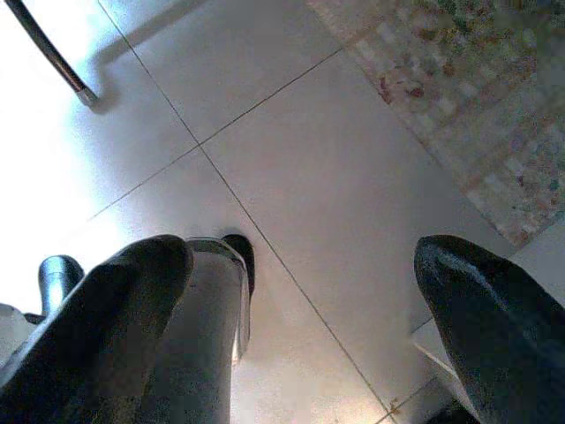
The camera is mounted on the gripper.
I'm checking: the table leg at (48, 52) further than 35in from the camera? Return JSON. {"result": false}
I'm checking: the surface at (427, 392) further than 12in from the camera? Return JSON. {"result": true}
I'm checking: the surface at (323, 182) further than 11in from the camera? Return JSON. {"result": true}
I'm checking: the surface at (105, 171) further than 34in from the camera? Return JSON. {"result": false}
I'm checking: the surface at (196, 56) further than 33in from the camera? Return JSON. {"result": false}
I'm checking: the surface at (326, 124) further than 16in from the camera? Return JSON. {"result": true}
